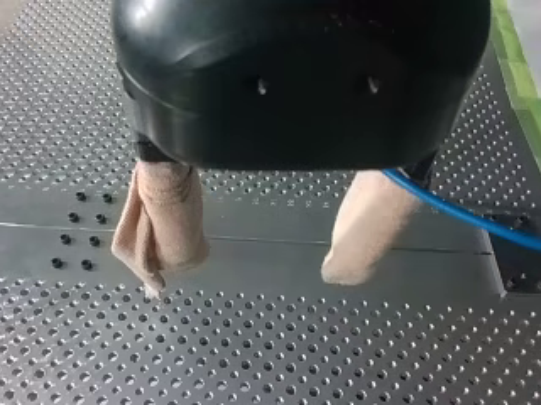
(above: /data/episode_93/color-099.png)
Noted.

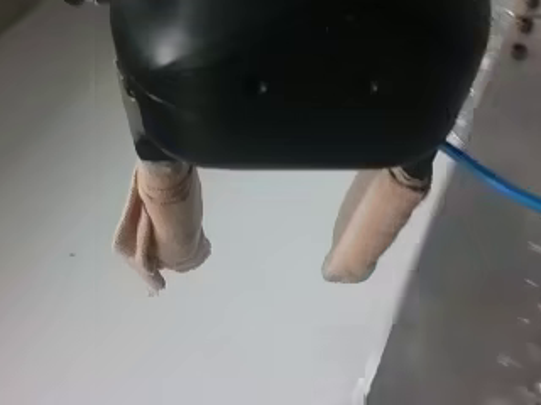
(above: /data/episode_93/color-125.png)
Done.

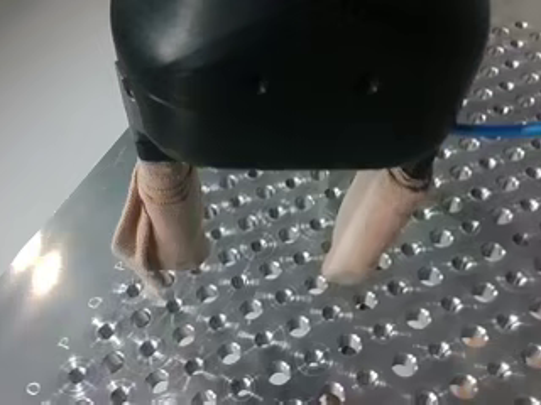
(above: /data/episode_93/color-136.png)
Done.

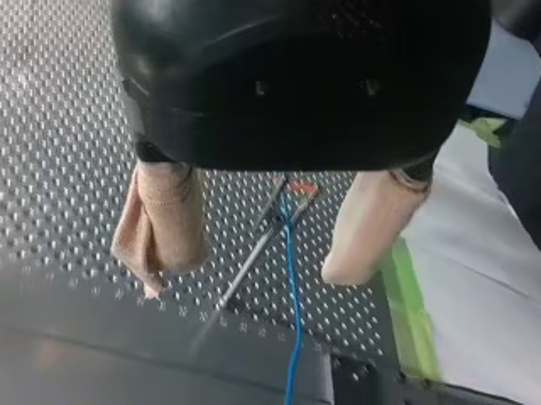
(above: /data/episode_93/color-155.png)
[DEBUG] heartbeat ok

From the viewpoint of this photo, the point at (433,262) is 69 cm away.
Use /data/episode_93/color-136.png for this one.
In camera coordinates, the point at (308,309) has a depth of 20 cm.
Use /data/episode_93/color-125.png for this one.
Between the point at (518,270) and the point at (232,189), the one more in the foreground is the point at (518,270).
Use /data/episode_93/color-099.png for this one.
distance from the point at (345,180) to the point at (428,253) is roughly 13 cm
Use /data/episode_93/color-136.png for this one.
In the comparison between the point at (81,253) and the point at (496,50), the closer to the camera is the point at (81,253).
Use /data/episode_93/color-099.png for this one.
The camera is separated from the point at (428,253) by 54 cm.
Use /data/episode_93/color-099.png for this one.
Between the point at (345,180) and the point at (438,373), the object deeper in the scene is the point at (345,180).
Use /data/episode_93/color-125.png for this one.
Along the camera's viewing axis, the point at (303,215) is 29 cm out.
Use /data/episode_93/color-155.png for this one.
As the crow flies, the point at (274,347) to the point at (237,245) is 12 cm.
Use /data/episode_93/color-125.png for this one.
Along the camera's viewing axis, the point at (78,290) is 29 cm out.
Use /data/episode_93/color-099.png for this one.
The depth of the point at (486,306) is 51 cm.
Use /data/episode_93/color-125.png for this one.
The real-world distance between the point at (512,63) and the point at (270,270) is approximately 21 cm.
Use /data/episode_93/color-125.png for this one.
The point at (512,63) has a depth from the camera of 34 cm.
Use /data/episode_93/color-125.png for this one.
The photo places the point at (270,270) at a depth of 27 cm.
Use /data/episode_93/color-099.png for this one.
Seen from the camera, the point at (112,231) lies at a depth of 54 cm.
